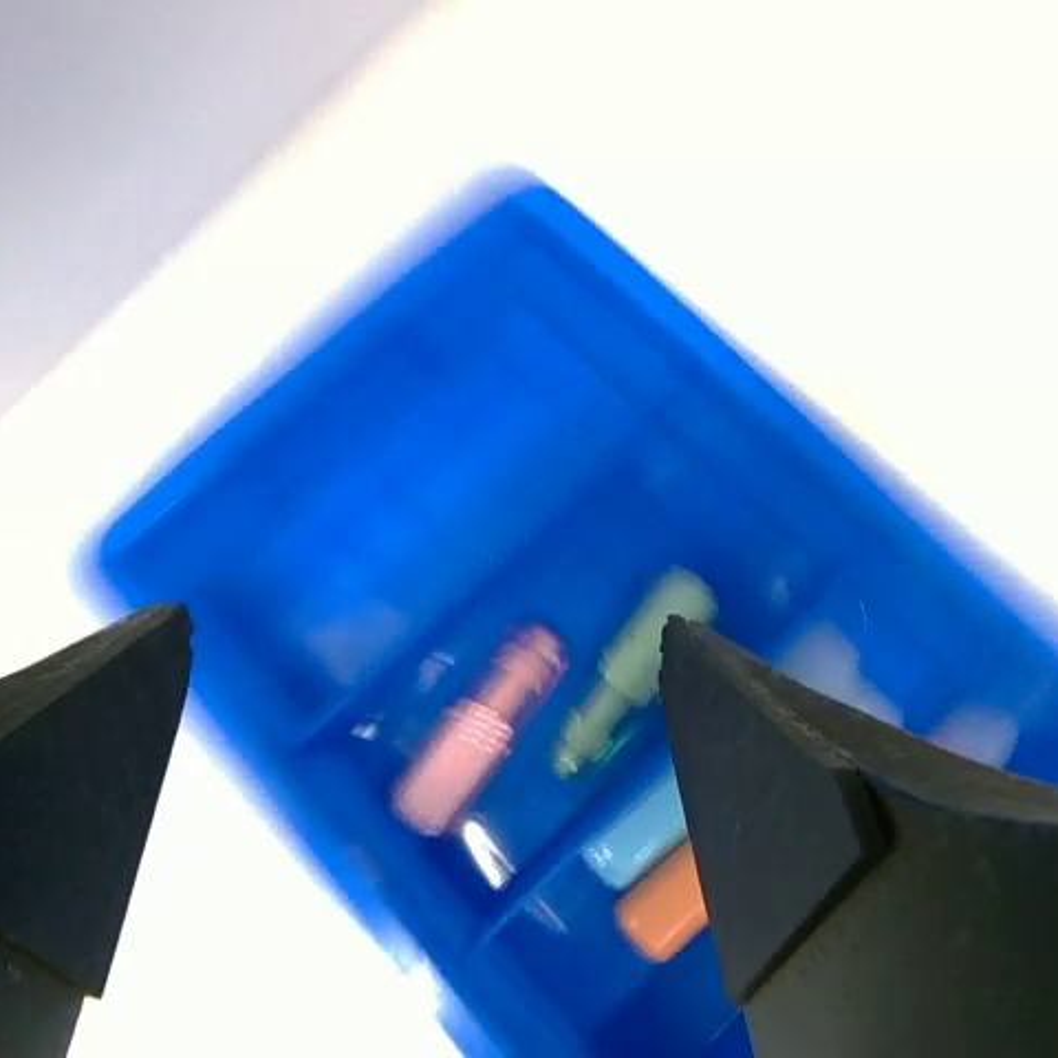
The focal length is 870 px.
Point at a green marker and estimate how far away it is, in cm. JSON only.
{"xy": [635, 668], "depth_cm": 31.8}
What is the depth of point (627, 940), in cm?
31.0
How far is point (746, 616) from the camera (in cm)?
33.3
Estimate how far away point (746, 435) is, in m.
0.290
